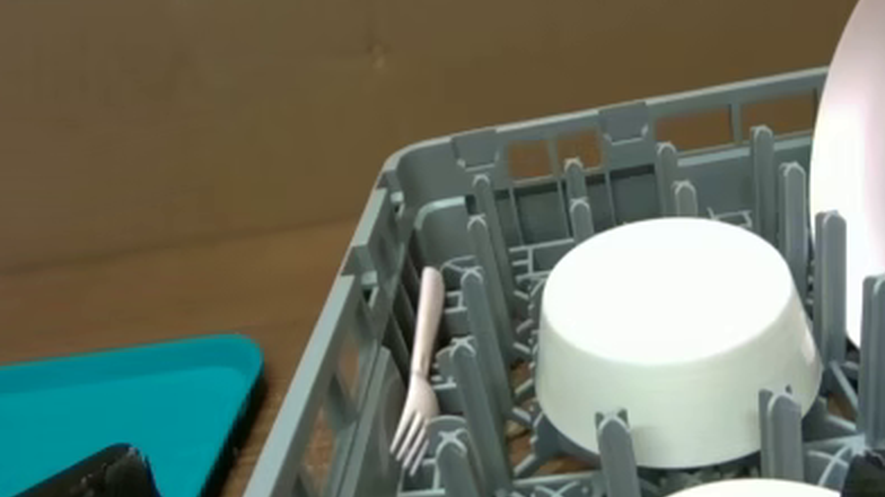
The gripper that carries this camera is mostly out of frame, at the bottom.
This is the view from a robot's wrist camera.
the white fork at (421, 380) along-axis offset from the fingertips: 230 millimetres.
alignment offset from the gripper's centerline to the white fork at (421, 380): Left 40 millimetres, down 156 millimetres.
